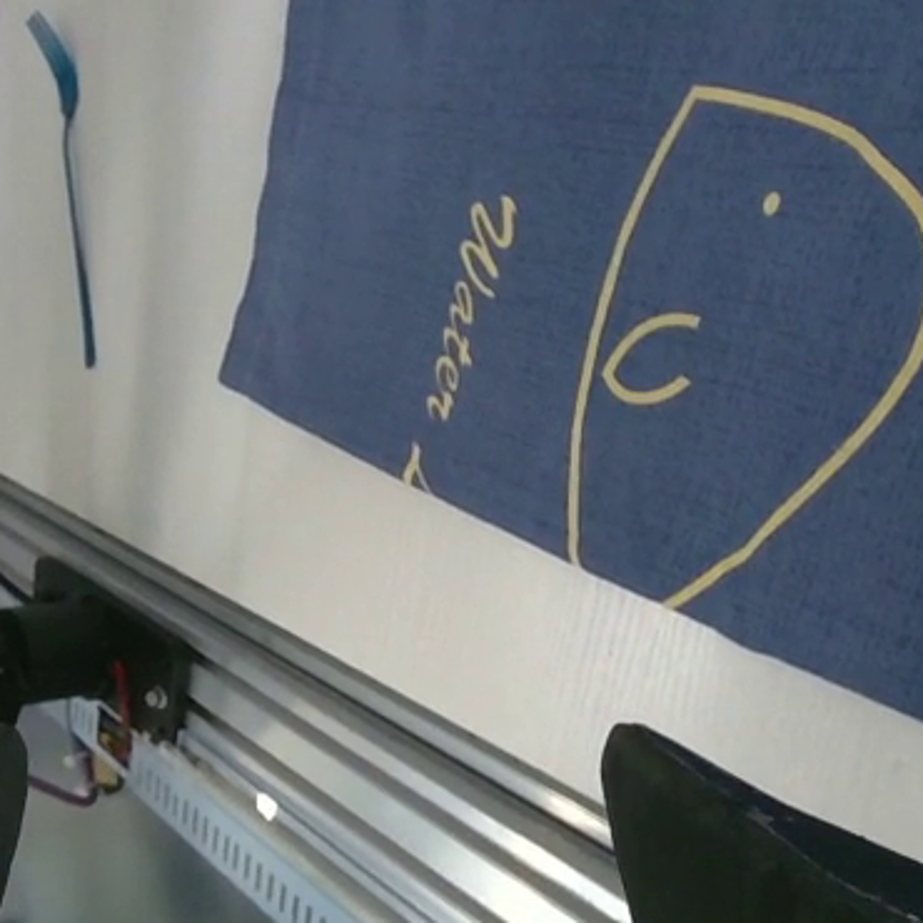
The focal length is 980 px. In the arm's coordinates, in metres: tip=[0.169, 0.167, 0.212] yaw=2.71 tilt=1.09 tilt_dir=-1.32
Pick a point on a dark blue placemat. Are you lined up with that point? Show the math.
Dark blue placemat: at (732, 295)
Where the gripper would land if lowered straight down: (856, 629)
Offset right in the picture ≈ -0.039 m
Offset up in the picture ≈ 0.097 m
Picture right, in the arm's axes = (cos(yaw), sin(yaw)) = (cos(2.71), sin(2.71)) = (-0.908, 0.418)
Picture up, in the arm's axes = (-sin(yaw), cos(yaw)) = (-0.418, -0.908)
Move = offset right * picture right + offset up * picture up = -0.039 * (-0.908, 0.418) + 0.097 * (-0.418, -0.908) = (-0.005, -0.104) m
Target = tip + move = (0.169, 0.167) + (-0.005, -0.104) = (0.164, 0.063) m
Length of the move = sqrt((-0.005)^2 + (-0.104)^2) = 0.104 m
Lined up (within 0.02 m)? 0.104 >= 0.02, so no
